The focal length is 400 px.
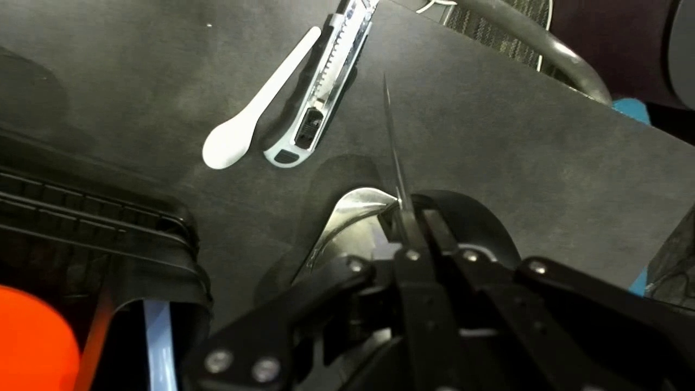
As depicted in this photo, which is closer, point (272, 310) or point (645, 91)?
point (272, 310)

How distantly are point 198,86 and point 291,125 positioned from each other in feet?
0.26

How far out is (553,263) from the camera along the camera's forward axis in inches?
4.76

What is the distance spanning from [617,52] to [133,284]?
1229 mm

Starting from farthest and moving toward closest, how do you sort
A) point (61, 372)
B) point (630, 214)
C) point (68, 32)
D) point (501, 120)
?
point (630, 214) > point (501, 120) > point (61, 372) > point (68, 32)

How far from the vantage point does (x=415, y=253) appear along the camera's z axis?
0.417 feet

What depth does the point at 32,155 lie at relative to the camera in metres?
0.32

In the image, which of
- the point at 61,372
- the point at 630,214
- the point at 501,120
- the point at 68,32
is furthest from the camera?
the point at 630,214

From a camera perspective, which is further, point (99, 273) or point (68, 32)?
point (99, 273)

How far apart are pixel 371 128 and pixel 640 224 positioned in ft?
1.30

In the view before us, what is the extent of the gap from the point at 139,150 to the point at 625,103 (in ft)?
4.17

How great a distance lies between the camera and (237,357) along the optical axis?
0.275ft

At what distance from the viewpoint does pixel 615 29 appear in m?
1.01

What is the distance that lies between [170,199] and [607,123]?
0.46m

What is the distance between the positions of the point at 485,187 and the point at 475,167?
29 mm

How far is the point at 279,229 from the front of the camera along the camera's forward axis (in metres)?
0.40

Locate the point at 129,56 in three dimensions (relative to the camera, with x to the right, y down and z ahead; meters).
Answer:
(-0.167, -0.106, 0.304)

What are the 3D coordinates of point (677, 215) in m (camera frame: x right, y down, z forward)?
(0.432, 0.026, 0.523)

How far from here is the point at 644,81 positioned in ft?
3.39

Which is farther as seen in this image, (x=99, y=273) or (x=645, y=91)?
(x=645, y=91)

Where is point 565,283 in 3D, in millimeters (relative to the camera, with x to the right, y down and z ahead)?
(61, 25, 112)

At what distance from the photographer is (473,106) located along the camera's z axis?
0.39 meters

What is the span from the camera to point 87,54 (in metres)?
0.30
